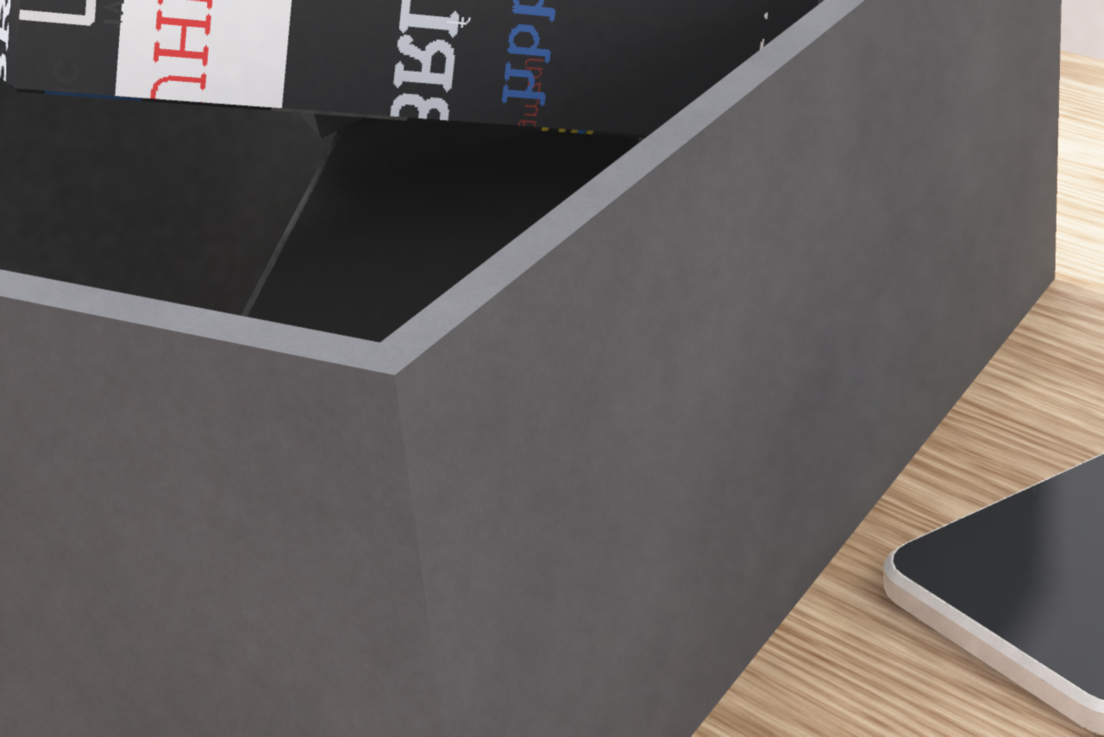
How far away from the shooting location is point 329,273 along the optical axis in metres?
0.473

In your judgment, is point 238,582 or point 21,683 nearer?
point 238,582

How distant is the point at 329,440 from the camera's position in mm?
322

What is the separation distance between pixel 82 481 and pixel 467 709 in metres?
0.074

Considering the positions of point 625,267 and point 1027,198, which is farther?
point 1027,198

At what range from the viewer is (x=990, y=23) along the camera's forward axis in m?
0.508

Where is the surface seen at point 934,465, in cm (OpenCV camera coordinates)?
(9.0, 2.3, 50.6)

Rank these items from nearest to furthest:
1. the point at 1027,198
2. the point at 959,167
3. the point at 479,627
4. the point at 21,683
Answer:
the point at 479,627
the point at 21,683
the point at 959,167
the point at 1027,198

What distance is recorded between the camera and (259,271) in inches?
23.45

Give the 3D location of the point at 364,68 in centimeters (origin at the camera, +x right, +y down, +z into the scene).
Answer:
(-3.9, -6.3, 45.3)

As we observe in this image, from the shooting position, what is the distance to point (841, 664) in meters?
0.440

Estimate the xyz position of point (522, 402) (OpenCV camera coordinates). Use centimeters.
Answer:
(-0.5, 0.5, 34.3)

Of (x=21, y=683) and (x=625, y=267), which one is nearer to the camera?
(x=625, y=267)

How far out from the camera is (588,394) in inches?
14.24

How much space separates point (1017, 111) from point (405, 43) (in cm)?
16.8

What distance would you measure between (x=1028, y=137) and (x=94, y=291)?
0.285 m

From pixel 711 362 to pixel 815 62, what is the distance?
65mm

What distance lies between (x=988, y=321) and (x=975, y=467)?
5.4 centimetres

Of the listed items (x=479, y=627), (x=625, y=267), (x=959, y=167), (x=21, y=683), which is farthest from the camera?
(x=959, y=167)

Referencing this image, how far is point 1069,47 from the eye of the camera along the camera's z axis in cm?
110.6

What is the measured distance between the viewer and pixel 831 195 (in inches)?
17.31

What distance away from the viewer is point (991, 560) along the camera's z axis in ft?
1.490

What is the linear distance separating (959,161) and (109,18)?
0.655 ft
